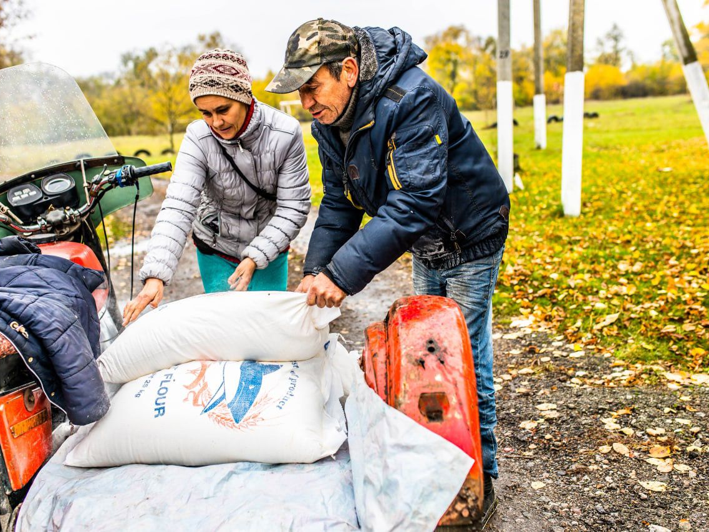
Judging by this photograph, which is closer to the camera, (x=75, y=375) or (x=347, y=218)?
(x=75, y=375)

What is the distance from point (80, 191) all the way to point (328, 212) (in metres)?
1.40

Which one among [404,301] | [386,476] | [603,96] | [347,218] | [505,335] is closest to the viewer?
[386,476]

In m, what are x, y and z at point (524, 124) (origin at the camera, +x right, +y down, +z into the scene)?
(6.48, -5.39, 23.11)

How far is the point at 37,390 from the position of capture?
2.08 metres

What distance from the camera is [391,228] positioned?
6.81ft

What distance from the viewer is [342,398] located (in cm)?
271

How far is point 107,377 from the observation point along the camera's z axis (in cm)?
237

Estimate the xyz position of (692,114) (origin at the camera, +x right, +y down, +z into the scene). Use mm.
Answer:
(14155, -6349, 25501)

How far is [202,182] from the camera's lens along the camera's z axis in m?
3.00

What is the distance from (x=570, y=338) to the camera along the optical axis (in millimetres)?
4991

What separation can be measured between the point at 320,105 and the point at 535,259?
5.35 m

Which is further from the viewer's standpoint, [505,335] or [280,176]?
[505,335]

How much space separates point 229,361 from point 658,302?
430cm

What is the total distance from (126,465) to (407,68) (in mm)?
1758

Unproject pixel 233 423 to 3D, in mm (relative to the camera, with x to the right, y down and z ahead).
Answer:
(-422, 548, 2110)

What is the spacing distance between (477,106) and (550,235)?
32.2ft

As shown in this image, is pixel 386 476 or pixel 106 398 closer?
pixel 386 476

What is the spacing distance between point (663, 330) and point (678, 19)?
20.7 ft

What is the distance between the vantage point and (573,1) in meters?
8.48

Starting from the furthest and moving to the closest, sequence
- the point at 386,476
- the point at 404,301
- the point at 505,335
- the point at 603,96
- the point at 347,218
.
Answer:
the point at 603,96, the point at 505,335, the point at 347,218, the point at 404,301, the point at 386,476

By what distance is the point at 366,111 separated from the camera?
2164mm
